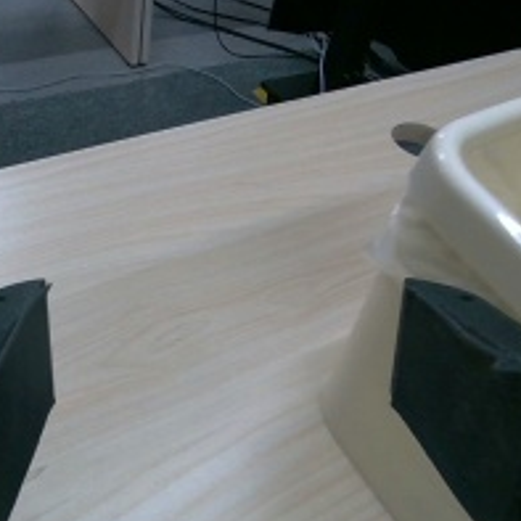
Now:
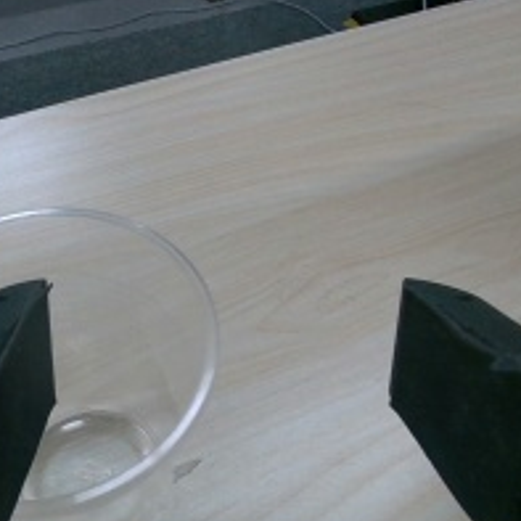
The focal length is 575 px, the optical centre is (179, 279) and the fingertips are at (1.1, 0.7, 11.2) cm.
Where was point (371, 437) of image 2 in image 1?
[182, 446]
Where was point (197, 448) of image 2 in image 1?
[43, 458]
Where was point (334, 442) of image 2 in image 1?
[152, 451]
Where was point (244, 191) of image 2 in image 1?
[103, 254]
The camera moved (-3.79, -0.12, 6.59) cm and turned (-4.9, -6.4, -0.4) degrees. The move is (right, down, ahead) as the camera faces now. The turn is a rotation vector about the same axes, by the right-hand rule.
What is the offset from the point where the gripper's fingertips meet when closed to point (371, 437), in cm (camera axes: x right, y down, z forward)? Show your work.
Same point in image 1: (182, 446)
Lens distortion: small
Corrected for the turn = (182, 446) rotated by (4.9, 6.4, 0.4) degrees = (245, 395)
Disparity in x = 245 − 371 = -126 px
Pixels from centre = 245 − 179 = 66 px
Depth = (focal length × move right − pixels from centre × move ahead) ÷ disparity = (575 × (-3.79) − 66 × 6.59) ÷ (-126) = (-2179.25 − 434.94) ÷ (-126) = -2614.19 ÷ (-126) = 20.7 cm
Right of the camera = (x − centre x) × depth ÷ focal length = (371 − 179) × 20.7 ÷ 575 = 6.9 cm
Down from the camera = (y − centre y) × depth ÷ focal length = (437 − 279) × 20.7 ÷ 575 = 5.7 cm
Offset = (right, down, depth) − fingertips = (6.9, 5.7, 20.7) − (1.1, 0.7, 11.2) = (5.8, 5.0, 9.5) cm
If I closed now, would that point be between the fingertips? no
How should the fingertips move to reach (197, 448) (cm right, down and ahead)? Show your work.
Same point in image 1: (43, 458)
Lens distortion: small
Corrected for the turn = (43, 458) rotated by (4.9, 6.4, 0.4) degrees = (111, 402)
Disparity in x = 111 − 197 = -86 px
Pixels from centre = 111 − 179 = -68 px
Depth = (focal length × move right − pixels from centre × move ahead) ÷ disparity = (575 × (-3.79) − (-68) × 6.59) ÷ (-86) = (-2179.25 − (-448.12)) ÷ (-86) = -1731.13 ÷ (-86) = 20.1 cm
Right of the camera = (x − centre x) × depth ÷ focal length = (197 − 179) × 20.1 ÷ 575 = 0.6 cm
Down from the camera = (y − centre y) × depth ÷ focal length = (448 − 279) × 20.1 ÷ 575 = 5.9 cm
Offset = (right, down, depth) − fingertips = (0.6, 5.9, 20.1) − (1.1, 0.7, 11.2) = (-0.5, 5.2, 8.9) cm
If I closed now, would that point be between the fingertips? no
